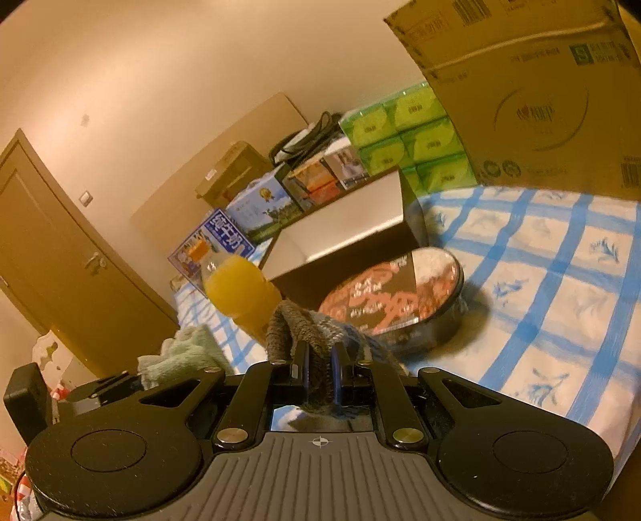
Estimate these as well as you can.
blue-checked tablecloth position in the image: 561,297
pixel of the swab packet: No swab packet in view.
